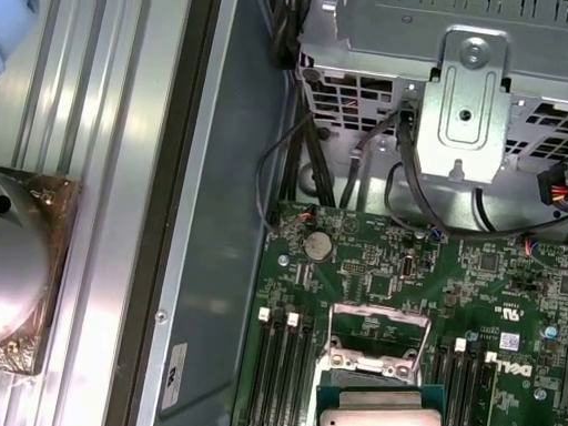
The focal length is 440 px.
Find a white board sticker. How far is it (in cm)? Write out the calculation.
Pixel: (176, 376)
Edge pixels: (168, 407), (179, 344)
Size in the image = √((179 - 168)² + (407 - 344)²) = 64 px
Physical size ≈ 3.1 cm
Depth = focal length × physical size / size in the image = 440 × 3.1 / 64 = 21.3 cm
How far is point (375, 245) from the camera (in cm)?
31.9
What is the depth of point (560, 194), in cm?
28.0
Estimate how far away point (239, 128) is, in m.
0.235
